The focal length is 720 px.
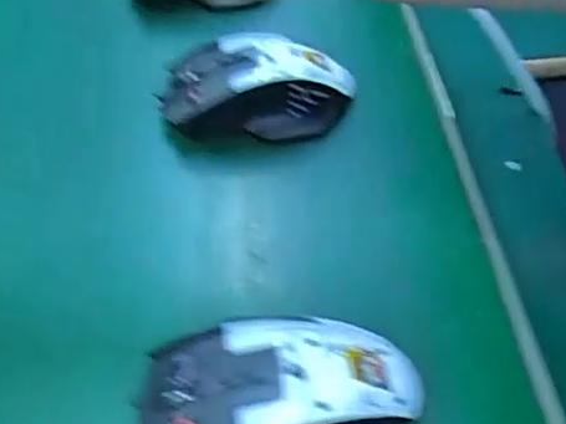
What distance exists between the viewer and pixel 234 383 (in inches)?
11.27

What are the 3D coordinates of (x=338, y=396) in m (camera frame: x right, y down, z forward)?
(0.022, 0.073, 0.289)

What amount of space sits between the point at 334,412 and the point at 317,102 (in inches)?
7.91

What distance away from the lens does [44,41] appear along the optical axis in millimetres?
526

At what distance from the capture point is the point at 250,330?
0.991ft

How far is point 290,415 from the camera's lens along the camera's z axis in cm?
27.7

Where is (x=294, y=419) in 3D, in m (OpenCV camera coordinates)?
(0.004, 0.078, 0.276)

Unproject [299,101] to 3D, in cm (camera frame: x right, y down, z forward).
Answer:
(0.9, -6.5, 42.1)

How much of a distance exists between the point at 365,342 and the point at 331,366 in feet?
0.086

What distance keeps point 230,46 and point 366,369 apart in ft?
0.726

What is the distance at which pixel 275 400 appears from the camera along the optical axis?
280 mm

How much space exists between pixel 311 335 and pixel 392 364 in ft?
0.128

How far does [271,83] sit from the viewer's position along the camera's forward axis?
40.9 centimetres

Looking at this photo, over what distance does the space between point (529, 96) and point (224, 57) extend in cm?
18.1

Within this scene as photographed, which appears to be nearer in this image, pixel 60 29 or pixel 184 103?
pixel 184 103

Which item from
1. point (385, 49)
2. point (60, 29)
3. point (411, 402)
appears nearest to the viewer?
point (411, 402)

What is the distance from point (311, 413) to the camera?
279mm

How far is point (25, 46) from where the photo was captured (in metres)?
0.532

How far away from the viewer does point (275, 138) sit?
42.9cm

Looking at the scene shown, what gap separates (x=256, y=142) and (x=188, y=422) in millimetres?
188

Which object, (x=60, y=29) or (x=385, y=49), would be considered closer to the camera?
(x=385, y=49)

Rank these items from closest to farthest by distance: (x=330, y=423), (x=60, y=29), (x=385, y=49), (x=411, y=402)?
(x=330, y=423)
(x=411, y=402)
(x=385, y=49)
(x=60, y=29)
